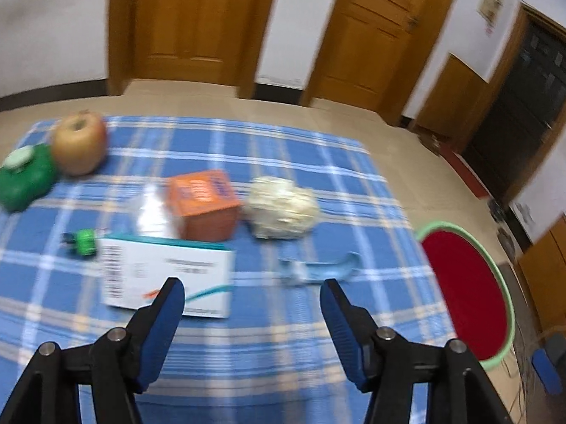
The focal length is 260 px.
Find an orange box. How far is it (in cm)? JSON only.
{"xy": [204, 205], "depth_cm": 18.5}
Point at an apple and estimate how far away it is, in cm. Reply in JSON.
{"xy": [80, 143], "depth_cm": 20.4}
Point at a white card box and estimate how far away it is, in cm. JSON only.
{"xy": [141, 267], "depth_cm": 15.3}
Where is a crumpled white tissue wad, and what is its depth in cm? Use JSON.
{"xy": [282, 209], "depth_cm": 20.7}
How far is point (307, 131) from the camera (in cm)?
38.0
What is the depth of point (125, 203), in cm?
22.6
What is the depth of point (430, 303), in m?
0.22
